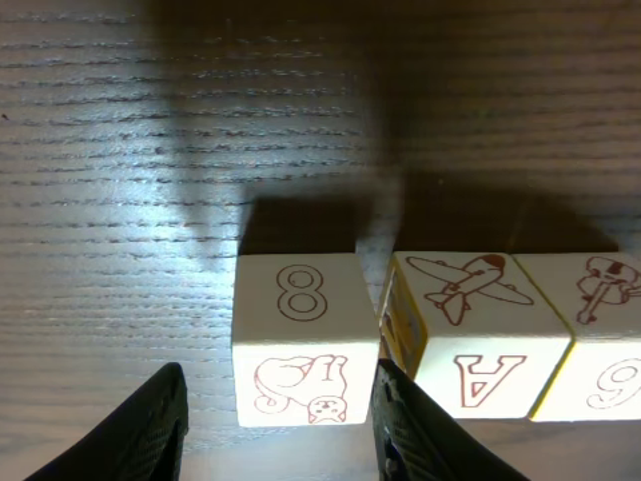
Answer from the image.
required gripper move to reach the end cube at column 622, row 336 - right 0.07 meters, up 0.02 meters and forward 0.00 meters
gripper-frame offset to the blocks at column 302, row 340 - right 0.01 meters, up 0.02 meters and back 0.00 meters
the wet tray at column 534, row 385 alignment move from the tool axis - not in this picture
